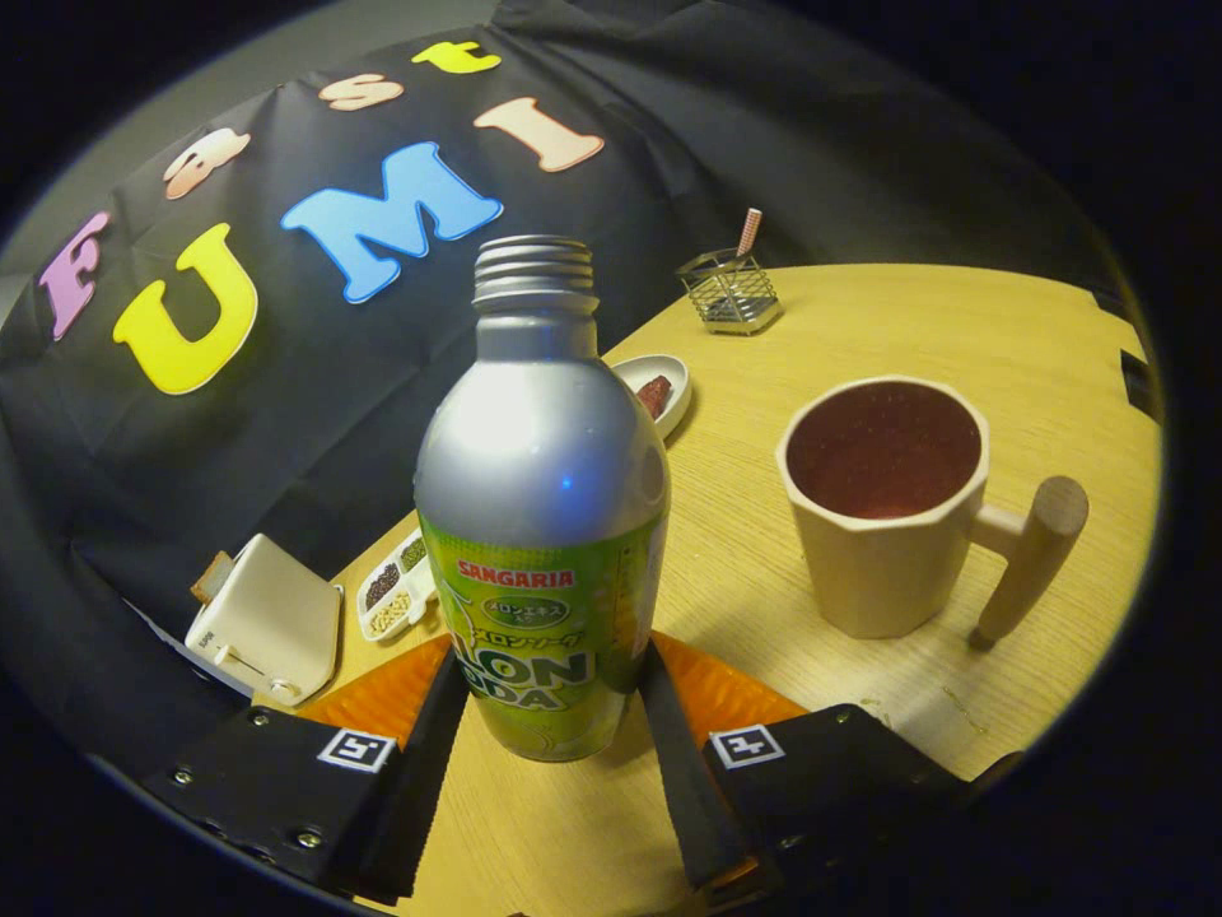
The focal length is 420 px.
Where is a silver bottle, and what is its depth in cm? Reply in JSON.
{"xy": [542, 484], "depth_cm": 8.0}
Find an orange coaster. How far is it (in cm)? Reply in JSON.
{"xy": [372, 699], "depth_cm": 9.1}
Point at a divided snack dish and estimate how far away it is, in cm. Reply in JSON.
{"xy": [396, 586], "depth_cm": 39.8}
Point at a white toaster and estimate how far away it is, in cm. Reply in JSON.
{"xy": [267, 624], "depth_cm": 32.2}
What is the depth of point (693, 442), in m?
0.358
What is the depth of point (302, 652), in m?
0.338
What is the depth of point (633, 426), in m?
0.089
